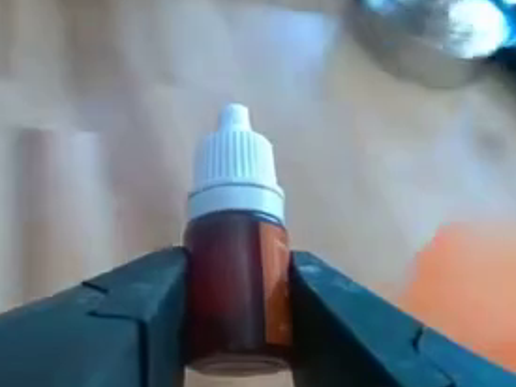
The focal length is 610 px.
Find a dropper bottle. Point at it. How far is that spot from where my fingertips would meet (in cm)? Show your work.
Where the fingertips would meet: pixel (243, 277), depth ≈ 10.9 cm
Dropper bottle: pixel (237, 237), depth ≈ 10.0 cm
Forward = object depth - fingertip depth = 10.0 - 10.9 = -0.9 cm
Right of the fingertips ≈ -0.2 cm
Down from the fingertips ≈ -0.8 cm
Total distance = sqrt(forward^2 + right^2 + down^2) = sqrt((-0.9)^2 + (-0.2)^2 + (-0.8)^2) = 1.2 cm
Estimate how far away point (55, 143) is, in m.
0.32
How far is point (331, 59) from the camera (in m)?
0.46
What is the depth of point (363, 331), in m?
0.07
